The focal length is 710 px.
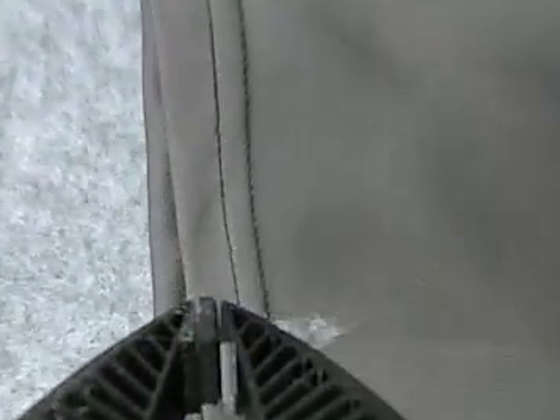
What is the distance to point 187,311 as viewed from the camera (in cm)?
12.6

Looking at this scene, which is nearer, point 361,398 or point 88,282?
point 361,398

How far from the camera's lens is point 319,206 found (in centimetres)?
15.9

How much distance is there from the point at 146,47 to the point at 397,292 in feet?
0.258

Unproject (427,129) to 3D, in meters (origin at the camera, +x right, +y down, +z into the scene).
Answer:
(0.032, -0.018, 0.159)

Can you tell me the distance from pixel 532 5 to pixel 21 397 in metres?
0.146

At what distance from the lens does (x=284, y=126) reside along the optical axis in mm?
156

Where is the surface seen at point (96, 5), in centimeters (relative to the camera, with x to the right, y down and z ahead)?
(-4.1, -4.6, 15.8)

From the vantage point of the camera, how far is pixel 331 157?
0.517 ft

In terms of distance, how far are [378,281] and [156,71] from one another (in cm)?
6.8

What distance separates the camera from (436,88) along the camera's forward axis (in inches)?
6.23

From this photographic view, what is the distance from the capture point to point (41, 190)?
16.2cm

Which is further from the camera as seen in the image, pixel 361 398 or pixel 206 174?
pixel 206 174

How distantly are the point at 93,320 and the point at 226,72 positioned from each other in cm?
6.6

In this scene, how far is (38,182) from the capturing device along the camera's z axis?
0.531ft

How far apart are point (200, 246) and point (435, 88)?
6.2 centimetres

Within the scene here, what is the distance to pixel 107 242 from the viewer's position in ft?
0.540

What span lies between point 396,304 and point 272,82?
0.188 feet

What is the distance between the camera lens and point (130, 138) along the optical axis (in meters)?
0.162

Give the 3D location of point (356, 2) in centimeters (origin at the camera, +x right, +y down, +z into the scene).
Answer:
(1.7, -4.5, 15.6)
